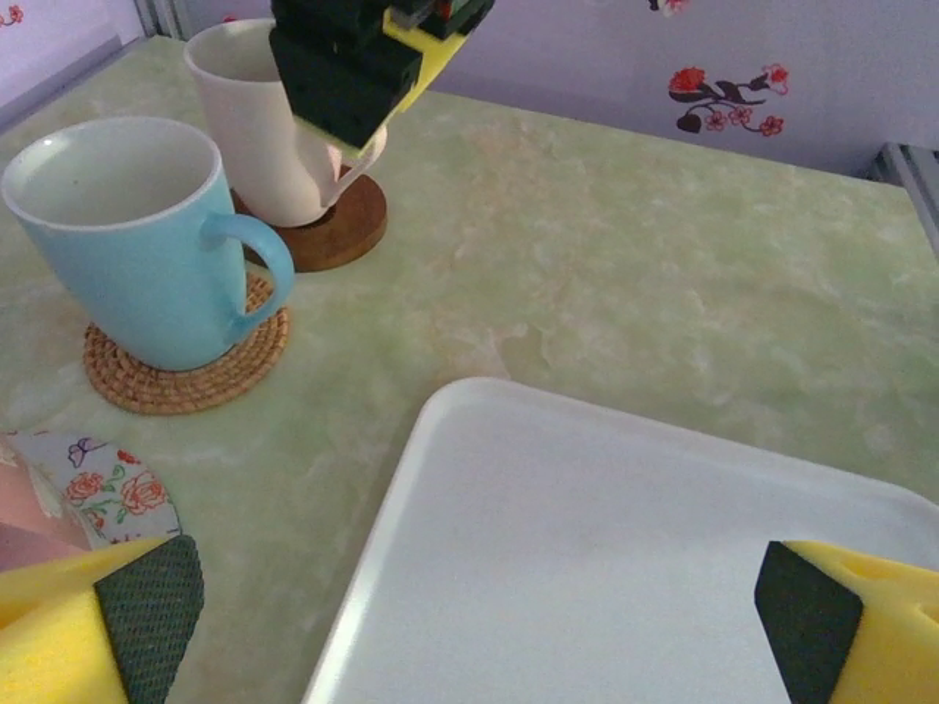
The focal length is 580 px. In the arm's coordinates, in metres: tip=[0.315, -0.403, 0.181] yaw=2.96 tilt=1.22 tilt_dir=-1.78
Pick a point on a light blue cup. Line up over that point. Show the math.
Light blue cup: pixel (140, 242)
Spot straight below the gripper: below the image
Offset right in the image ≈ -0.130 m
Offset up in the image ≈ 0.137 m
Image right, in the arm's axes = (cos(yaw), sin(yaw)) = (cos(2.96), sin(2.96)) = (-0.984, 0.181)
Image up, in the arm's axes = (-sin(yaw), cos(yaw)) = (-0.181, -0.984)
Move = offset right × image right + offset up × image up = -0.130 × (-0.984, 0.181) + 0.137 × (-0.181, -0.984) = (0.103, -0.158) m
Goal = tip + move = (0.315, -0.403) + (0.103, -0.158) = (0.418, -0.561) m
Length of the move = √(0.103² + (-0.158)²) = 0.189 m
Lined up already (within 0.02 m)? 0.189 ≥ 0.02, so no
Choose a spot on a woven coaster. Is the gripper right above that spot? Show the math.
Woven coaster: pixel (188, 389)
Spot straight below the gripper: below the image
Offset right in the image ≈ -0.142 m
Offset up in the image ≈ 0.138 m
Image right, in the arm's axes = (cos(yaw), sin(yaw)) = (cos(2.96), sin(2.96)) = (-0.984, 0.181)
Image up, in the arm's axes = (-sin(yaw), cos(yaw)) = (-0.181, -0.984)
Move = offset right × image right + offset up × image up = -0.142 × (-0.984, 0.181) + 0.138 × (-0.181, -0.984) = (0.115, -0.161) m
Goal = tip + move = (0.315, -0.403) + (0.115, -0.161) = (0.430, -0.564) m
Length of the move = √(0.115² + (-0.161)²) = 0.198 m
Lined up (within 0.02 m)? 0.198 ≥ 0.02, so no
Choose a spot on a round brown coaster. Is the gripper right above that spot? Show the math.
Round brown coaster: pixel (335, 232)
Spot straight below the gripper: below the image
Offset right in the image ≈ -0.086 m
Offset up in the image ≈ 0.266 m
Image right, in the arm's axes = (cos(yaw), sin(yaw)) = (cos(2.96), sin(2.96)) = (-0.984, 0.181)
Image up, in the arm's axes = (-sin(yaw), cos(yaw)) = (-0.181, -0.984)
Move = offset right × image right + offset up × image up = -0.086 × (-0.984, 0.181) + 0.266 × (-0.181, -0.984) = (0.036, -0.277) m
Goal = tip + move = (0.315, -0.403) + (0.036, -0.277) = (0.351, -0.680) m
Length of the move = √(0.036² + (-0.277)²) = 0.279 m
Lined up (within 0.02 m)? 0.279 ≥ 0.02, so no
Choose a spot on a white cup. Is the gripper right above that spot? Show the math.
White cup: pixel (264, 125)
Spot straight below the gripper: below the image
Offset right in the image ≈ -0.112 m
Offset up in the image ≈ 0.251 m
Image right, in the arm's axes = (cos(yaw), sin(yaw)) = (cos(2.96), sin(2.96)) = (-0.984, 0.181)
Image up, in the arm's axes = (-sin(yaw), cos(yaw)) = (-0.181, -0.984)
Move = offset right × image right + offset up × image up = -0.112 × (-0.984, 0.181) + 0.251 × (-0.181, -0.984) = (0.065, -0.267) m
Goal = tip + move = (0.315, -0.403) + (0.065, -0.267) = (0.380, -0.670) m
Length of the move = √(0.065² + (-0.267)²) = 0.275 m
Lined up (within 0.02 m)? 0.275 ≥ 0.02, so no
